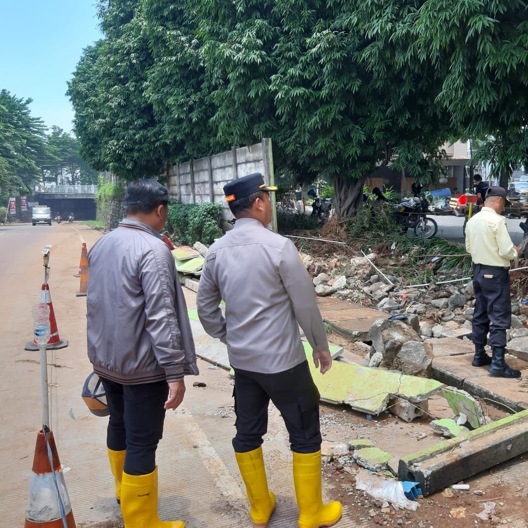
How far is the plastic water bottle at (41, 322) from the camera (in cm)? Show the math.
Opposite edges: (41, 303), (42, 345)
Real span ≈ 24.4 cm
Span in the image = sqrt((42 - 41)^2 + (345 - 303)^2) = 42 px
Focal length ≈ 530 px
Depth = focal length * real span / span in the image = 530 * 24.4 / 42 = 307.9 cm
